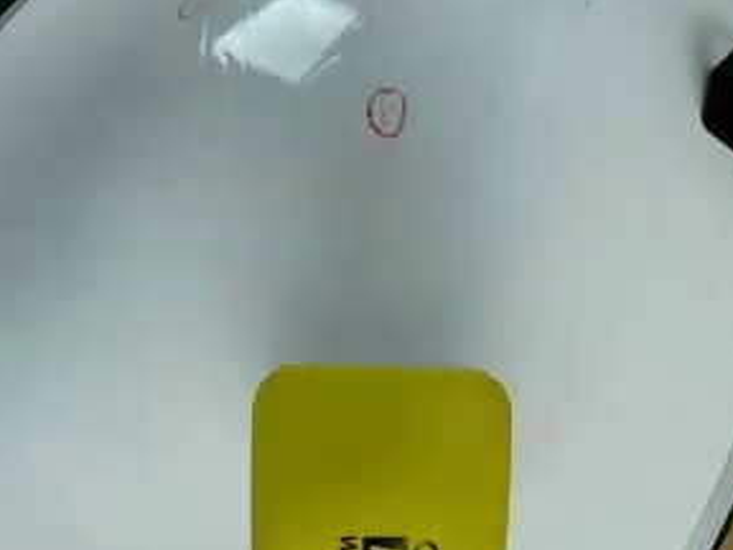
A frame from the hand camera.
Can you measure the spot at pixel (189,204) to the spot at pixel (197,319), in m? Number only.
0.061
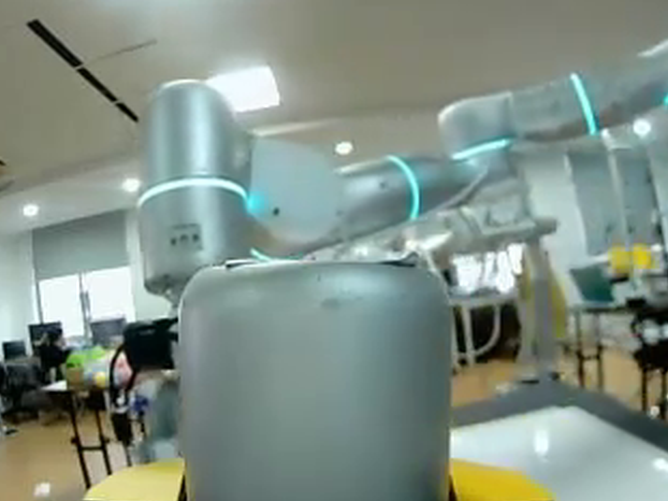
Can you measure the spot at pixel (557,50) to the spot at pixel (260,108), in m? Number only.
2.531
